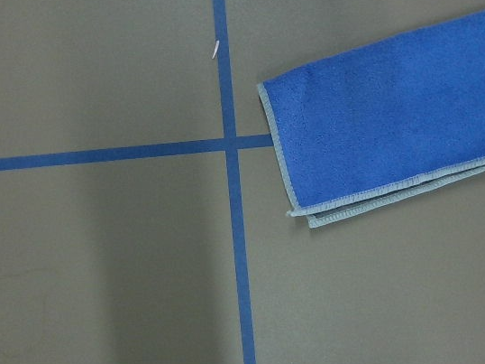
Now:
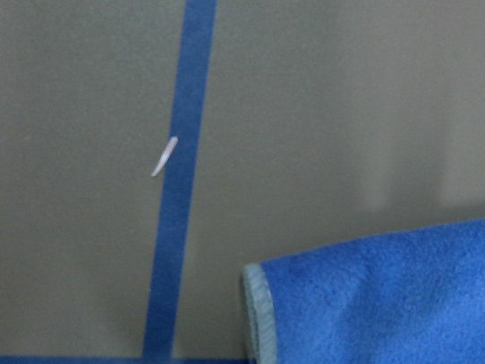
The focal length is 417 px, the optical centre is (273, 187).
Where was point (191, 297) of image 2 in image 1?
[239, 108]
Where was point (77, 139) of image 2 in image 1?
[181, 50]
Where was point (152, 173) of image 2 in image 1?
[211, 57]
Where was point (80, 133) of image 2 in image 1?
[182, 47]
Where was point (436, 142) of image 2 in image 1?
[341, 13]
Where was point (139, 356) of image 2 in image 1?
[222, 137]
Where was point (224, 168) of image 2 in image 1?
[241, 49]
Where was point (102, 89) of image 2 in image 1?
[186, 28]
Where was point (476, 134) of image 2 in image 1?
[363, 4]
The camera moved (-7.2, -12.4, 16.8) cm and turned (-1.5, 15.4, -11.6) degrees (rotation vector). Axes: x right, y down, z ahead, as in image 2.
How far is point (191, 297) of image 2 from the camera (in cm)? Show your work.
Match in image 1: (239, 108)
Lens distortion: small
Without the rotation = (239, 108) rotated by (1.5, -15.4, 11.6) degrees = (140, 75)
Shift in y = 75 - 297 = -222 px
Pixels from centre = 75 - 187 = -112 px
Depth = (focal length * move down - pixels from centre * move ahead) / shift = (417 * (-12.4) - (-112) * 16.8) / (-222) = (-5170.8 - (-1881.6)) / (-222) = -3289.2 / (-222) = 14.8 cm
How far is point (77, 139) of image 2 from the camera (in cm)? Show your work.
Match in image 1: (181, 50)
Lens distortion: small
Without the rotation = (181, 50) rotated by (1.5, -15.4, 11.6) degrees = (87, -5)
Shift in y = -5 - 139 = -144 px
Pixels from centre = -5 - 187 = -192 px
Depth = (focal length * move down - pixels from centre * move ahead) / shift = (417 * (-12.4) - (-192) * 16.8) / (-144) = (-5170.8 - (-3225.6)) / (-144) = -1945.2 / (-144) = 13.5 cm
